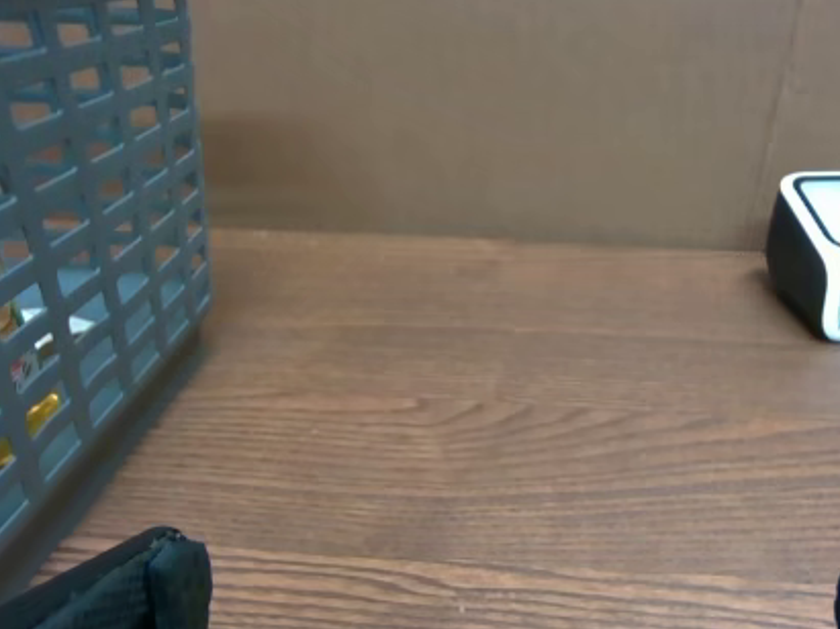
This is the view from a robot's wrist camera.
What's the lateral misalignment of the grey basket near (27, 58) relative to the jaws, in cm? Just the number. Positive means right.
-17
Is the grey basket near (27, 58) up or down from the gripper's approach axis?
up
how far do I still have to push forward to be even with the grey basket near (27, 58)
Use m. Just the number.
0.18
